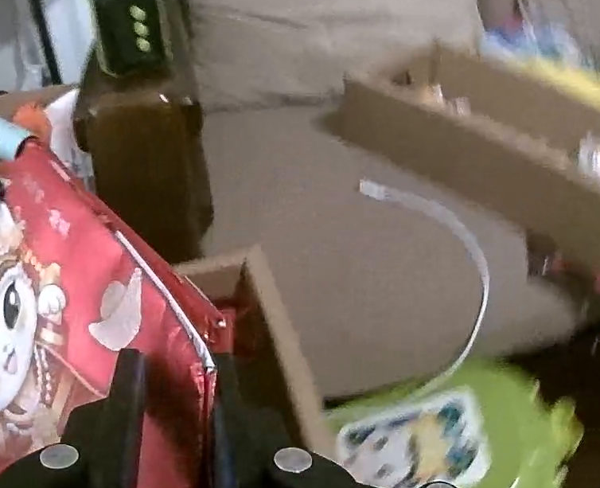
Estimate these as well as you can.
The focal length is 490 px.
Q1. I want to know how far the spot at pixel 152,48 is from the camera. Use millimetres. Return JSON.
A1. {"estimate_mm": 371}

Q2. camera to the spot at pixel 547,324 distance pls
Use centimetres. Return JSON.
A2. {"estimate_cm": 48.2}

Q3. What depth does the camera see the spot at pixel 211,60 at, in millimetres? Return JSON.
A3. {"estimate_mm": 670}

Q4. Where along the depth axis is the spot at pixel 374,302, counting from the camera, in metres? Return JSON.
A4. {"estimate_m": 0.440}

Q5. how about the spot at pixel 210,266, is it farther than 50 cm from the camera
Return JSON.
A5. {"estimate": false}

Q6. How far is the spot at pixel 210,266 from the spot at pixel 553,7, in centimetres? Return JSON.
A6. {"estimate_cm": 94.1}

